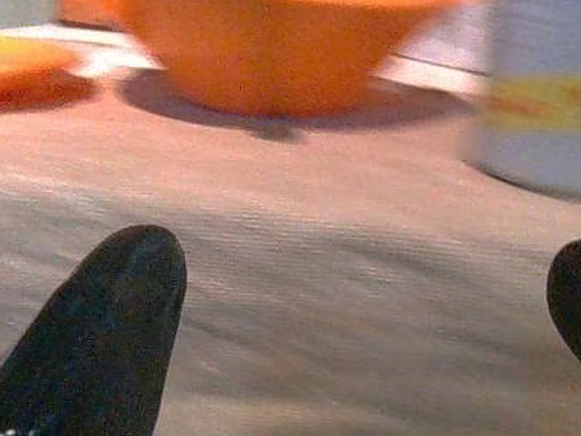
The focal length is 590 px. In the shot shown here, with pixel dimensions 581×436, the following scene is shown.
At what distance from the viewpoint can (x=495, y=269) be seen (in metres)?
0.156

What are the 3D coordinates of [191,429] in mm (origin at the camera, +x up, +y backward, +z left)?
(-72, -202, 33)

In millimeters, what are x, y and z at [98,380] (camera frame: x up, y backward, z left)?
(-18, -65, 21)

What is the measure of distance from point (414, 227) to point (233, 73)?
12.7 cm

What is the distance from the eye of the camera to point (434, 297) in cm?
16.3

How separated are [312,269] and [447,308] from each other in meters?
0.040

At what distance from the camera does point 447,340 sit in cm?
16.6

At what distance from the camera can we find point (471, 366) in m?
0.168

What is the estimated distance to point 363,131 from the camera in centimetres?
25.7

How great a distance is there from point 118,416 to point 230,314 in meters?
0.110

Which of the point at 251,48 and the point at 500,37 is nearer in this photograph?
the point at 500,37

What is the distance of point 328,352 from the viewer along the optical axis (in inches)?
6.99

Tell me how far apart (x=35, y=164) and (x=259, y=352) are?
0.099 m

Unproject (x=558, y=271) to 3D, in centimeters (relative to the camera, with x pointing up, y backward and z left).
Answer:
(-0.9, -9.7, -4.6)

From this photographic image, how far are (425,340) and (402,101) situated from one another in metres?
0.183

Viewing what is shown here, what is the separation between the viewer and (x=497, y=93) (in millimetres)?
196

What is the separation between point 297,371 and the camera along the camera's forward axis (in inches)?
7.18

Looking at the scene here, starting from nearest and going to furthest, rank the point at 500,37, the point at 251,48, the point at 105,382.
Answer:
the point at 105,382 → the point at 500,37 → the point at 251,48

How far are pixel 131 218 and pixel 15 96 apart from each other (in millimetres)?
152

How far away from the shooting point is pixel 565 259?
0.310 ft

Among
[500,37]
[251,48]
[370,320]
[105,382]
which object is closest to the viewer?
[105,382]

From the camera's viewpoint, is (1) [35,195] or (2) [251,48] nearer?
(1) [35,195]

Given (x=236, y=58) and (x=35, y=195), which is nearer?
(x=35, y=195)
